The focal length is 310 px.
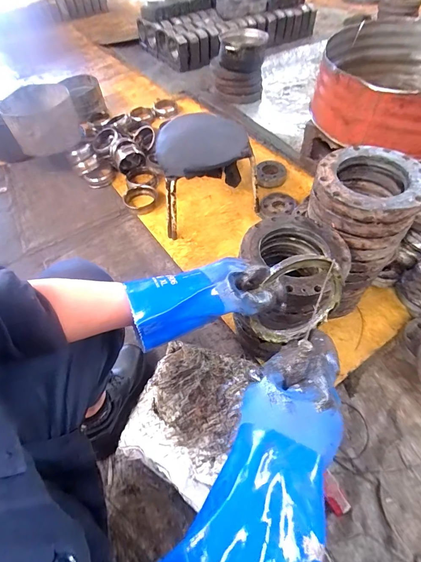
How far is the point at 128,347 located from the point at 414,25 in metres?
1.418

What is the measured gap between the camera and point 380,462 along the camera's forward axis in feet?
2.318

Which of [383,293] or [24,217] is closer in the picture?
[383,293]

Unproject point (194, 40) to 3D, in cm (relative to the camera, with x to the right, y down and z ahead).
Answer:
(-8.7, -131.8, 158.8)

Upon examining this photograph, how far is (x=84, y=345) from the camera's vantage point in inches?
17.66

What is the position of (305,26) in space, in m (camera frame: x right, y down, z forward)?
(0.601, -1.617, 1.881)

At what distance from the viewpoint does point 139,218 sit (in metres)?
1.145

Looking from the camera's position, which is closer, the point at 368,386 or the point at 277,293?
the point at 277,293

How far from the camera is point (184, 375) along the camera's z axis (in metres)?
0.791

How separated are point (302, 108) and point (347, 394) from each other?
50.37 inches

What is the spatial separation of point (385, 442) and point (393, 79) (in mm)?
1210

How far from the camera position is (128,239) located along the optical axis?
109.8 cm

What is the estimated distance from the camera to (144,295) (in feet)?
1.268

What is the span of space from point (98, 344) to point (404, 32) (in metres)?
1.413

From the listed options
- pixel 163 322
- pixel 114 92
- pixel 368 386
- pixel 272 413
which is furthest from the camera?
pixel 114 92

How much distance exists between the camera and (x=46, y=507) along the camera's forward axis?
11.33 inches

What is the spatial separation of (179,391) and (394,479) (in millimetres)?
474

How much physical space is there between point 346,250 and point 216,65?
1.343m

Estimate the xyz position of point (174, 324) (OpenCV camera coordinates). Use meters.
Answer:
(-0.047, 0.054, 0.394)

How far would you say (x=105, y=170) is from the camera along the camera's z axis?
127.6 cm

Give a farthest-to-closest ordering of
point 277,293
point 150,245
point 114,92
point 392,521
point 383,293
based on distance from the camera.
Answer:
point 114,92
point 150,245
point 383,293
point 392,521
point 277,293

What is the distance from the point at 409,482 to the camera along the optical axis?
0.689m

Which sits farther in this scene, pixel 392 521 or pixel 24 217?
pixel 24 217
